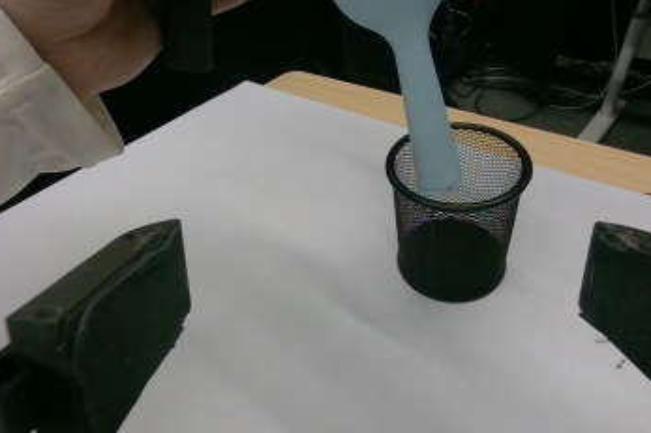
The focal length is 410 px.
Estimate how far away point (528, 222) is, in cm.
34.4
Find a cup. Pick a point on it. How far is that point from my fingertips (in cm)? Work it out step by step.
Where the fingertips would meet: at (378, 231), depth: about 11.2 cm
Cup: at (456, 222), depth: about 23.9 cm
Ahead = object depth - fingertip depth = 23.9 - 11.2 = 12.7 cm
Right of the fingertips: about 5.6 cm
Down from the fingertips: about 0.2 cm
Distance = sqrt(ahead^2 + right^2 + down^2) = sqrt(12.7^2 + 5.6^2 + 0.2^2) = 13.9 cm
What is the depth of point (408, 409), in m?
0.243
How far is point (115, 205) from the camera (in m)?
0.430
